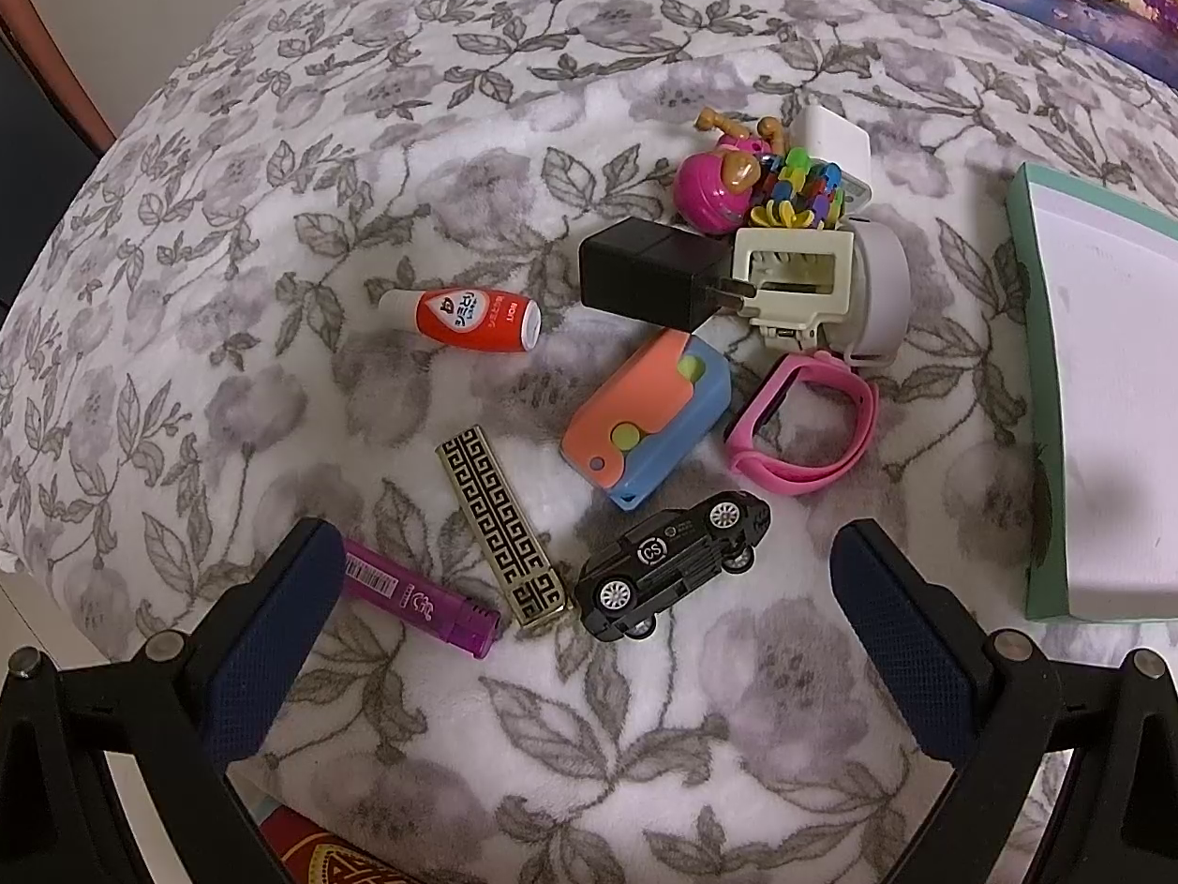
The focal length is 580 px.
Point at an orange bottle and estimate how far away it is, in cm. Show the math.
Position in the image: (475, 319)
Endpoints: (456, 347), (462, 288)
Apparent size = √((462 - 456)² + (347 - 288)²) = 59 px
Real size ≈ 2.6 cm
Distance = focal length × real size / apparent size = 580 × 2.6 / 59 = 25.6 cm
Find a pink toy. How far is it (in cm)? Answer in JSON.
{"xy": [719, 182], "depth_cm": 23.7}
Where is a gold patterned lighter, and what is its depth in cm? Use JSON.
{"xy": [501, 525], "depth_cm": 20.3}
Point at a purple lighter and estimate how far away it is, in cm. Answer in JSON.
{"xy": [419, 600], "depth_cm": 19.7}
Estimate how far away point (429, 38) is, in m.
0.383
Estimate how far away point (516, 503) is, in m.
0.206
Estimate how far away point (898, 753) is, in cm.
15.4
